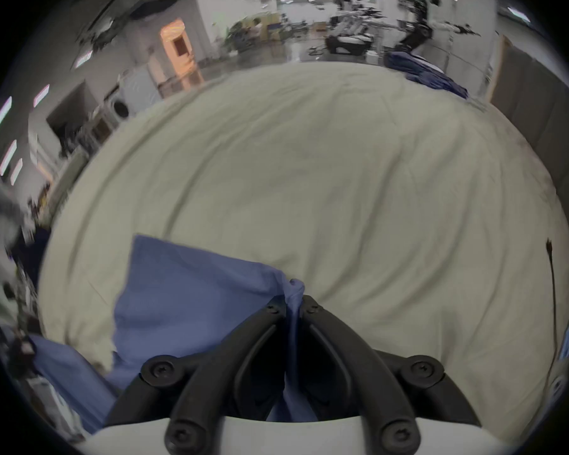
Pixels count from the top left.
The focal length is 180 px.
> If I'm looking through this camera, how far away is the spot at pixel (210, 205)? A rough figure will do.
7 in.
> Range to the spot at pixel (188, 191)? A rough figure will do.
8 in.
> Which has the lower depth value, the spot at pixel (426, 95) or the spot at pixel (319, 245)?
The spot at pixel (319, 245).
